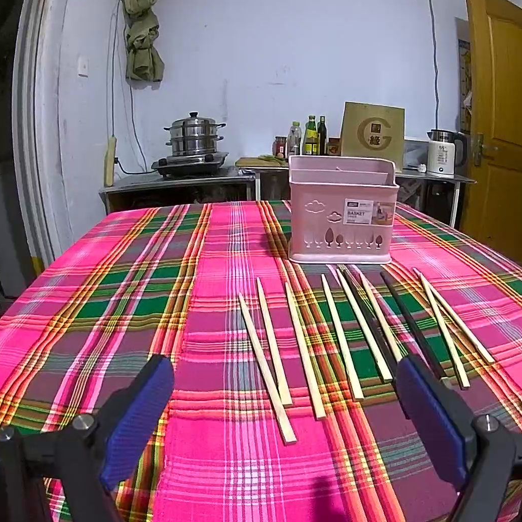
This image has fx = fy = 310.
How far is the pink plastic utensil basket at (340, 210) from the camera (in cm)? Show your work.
Physical size ≈ 13.8 cm
Opposite edges: (290, 209), (395, 209)
Apparent size = 395 - 290 = 105 px
Distance = focal length × physical size / apparent size = 310 × 13.8 / 105 = 40.7 cm
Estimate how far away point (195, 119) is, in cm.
129.4
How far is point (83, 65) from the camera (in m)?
0.889
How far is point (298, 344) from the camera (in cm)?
26.1
